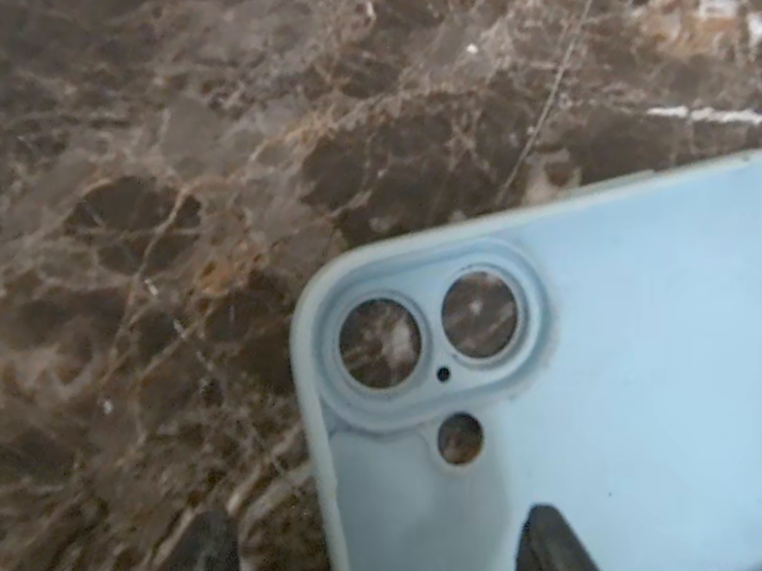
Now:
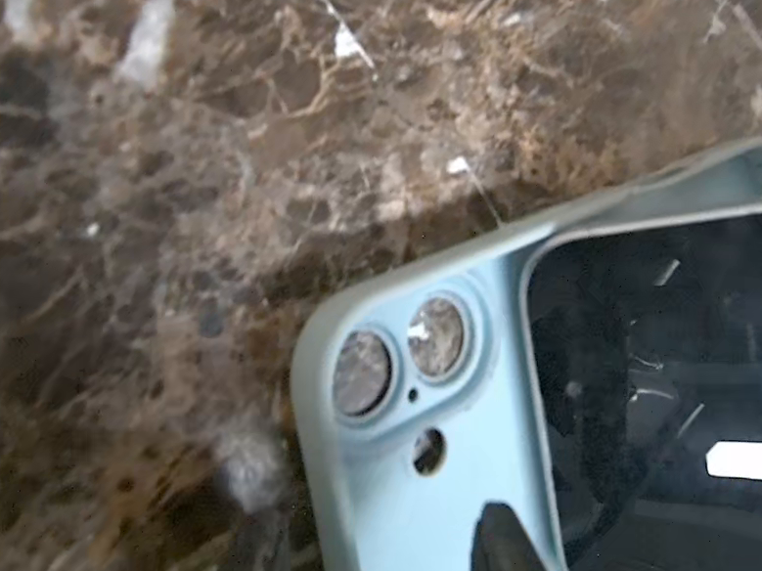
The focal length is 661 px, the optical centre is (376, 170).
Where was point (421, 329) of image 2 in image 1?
moved
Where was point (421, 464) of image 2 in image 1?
moved
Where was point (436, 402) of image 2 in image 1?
moved
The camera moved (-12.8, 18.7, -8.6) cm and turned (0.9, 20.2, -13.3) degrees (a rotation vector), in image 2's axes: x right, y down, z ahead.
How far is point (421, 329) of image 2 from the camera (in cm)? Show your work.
In image 1: it moved, so can't triangulate
Depth ≈ 11.4 cm
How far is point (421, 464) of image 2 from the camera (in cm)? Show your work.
In image 1: it moved, so can't triangulate
Depth ≈ 11.4 cm
